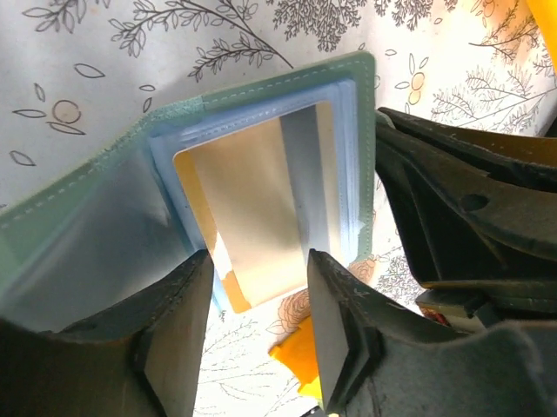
The estimated depth of the surface at x=502, y=208 from the camera is 10.5 centimeters.
The camera is separated from the surface at x=229, y=187 by 12.7 centimeters.
In this photo, of the surface at x=310, y=182 and the surface at x=44, y=105, the one closer to the camera is the surface at x=44, y=105.
The depth of the surface at x=495, y=155 is 12.5 centimeters.
Seen from the camera, of the surface at x=298, y=35 and the surface at x=152, y=299 the further one is the surface at x=298, y=35.
